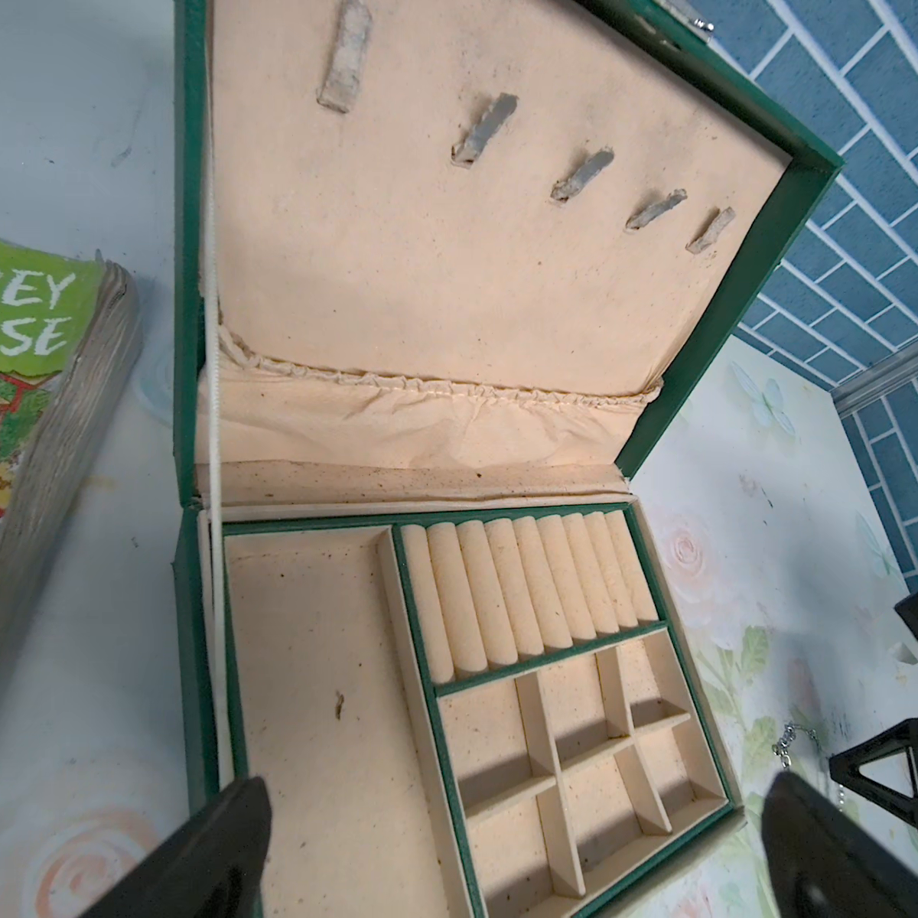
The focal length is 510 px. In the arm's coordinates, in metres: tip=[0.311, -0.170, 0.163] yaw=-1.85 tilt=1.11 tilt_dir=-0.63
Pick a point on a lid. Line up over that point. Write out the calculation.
Lid: at (456, 320)
Where the gripper would land: (330, 799)
Offset right in the picture ≈ -0.001 m
Offset up in the picture ≈ 0.148 m
Picture right, in the arm's axes = (cos(yaw), sin(yaw)) = (cos(-1.85), sin(-1.85)) = (-0.276, -0.961)
Picture up, in the arm's axes = (-sin(yaw), cos(yaw)) = (0.961, -0.276)
Move = offset right · picture right + offset up · picture up = -0.001 · (-0.276, -0.961) + 0.148 · (0.961, -0.276) = (0.143, -0.040) m
Target = tip + move = (0.311, -0.170) + (0.143, -0.040) = (0.454, -0.210) m
Distance to move = √(0.143² + (-0.040)²) = 0.148 m
Already lined up (within 0.02 m)? 0.148 ≥ 0.02, so no
